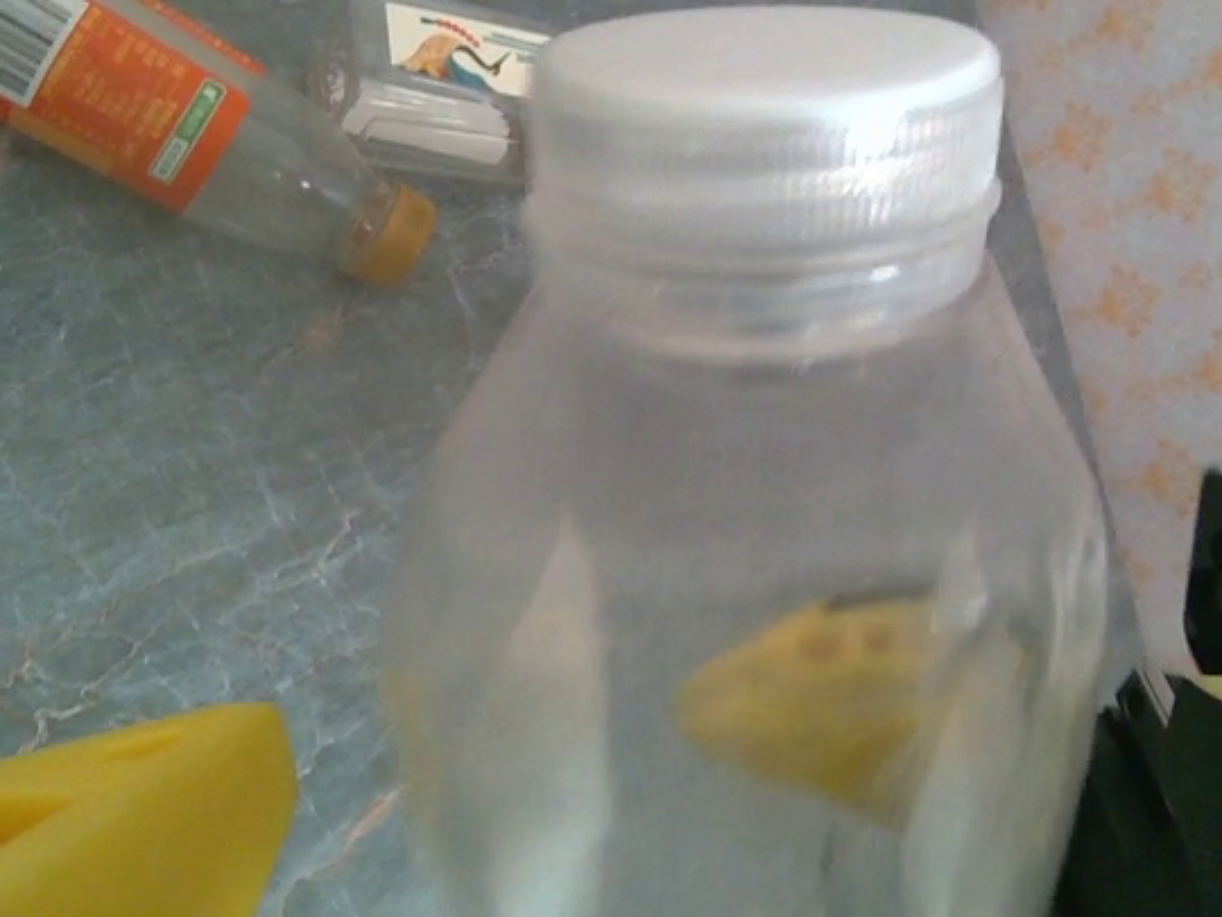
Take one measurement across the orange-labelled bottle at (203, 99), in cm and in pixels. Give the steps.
Real size ≈ 5.7 cm
Edge pixels: (143, 194), (236, 47)
Size in pixels = √((236 - 143)² + (194 - 47)²) = 174 px
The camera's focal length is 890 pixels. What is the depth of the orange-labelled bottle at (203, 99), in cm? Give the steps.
Distance = focal length · real size / size in pixels = 890 · 5.7 / 174 = 29.2 cm
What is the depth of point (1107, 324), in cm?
71.3
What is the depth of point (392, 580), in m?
0.338
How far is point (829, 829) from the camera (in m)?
0.180
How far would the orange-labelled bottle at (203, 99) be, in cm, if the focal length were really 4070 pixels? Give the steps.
Distance = focal length · real size / size in pixels = 4070 · 5.7 / 174 = 133.3 cm
